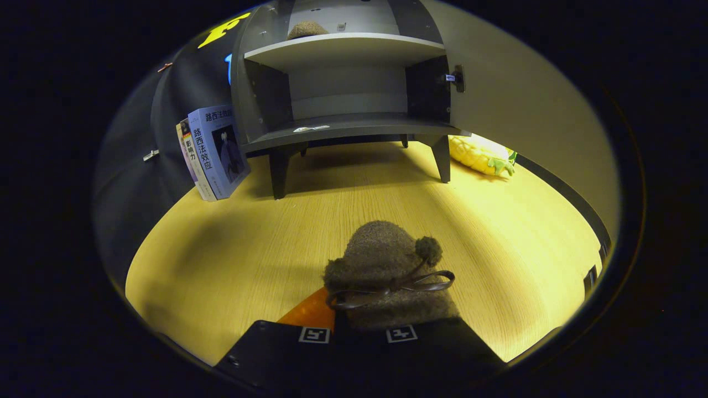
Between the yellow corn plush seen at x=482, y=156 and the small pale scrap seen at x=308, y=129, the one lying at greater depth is the yellow corn plush.
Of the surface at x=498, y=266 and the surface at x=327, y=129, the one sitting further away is the surface at x=327, y=129.
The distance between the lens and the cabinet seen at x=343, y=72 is 37 centimeters.
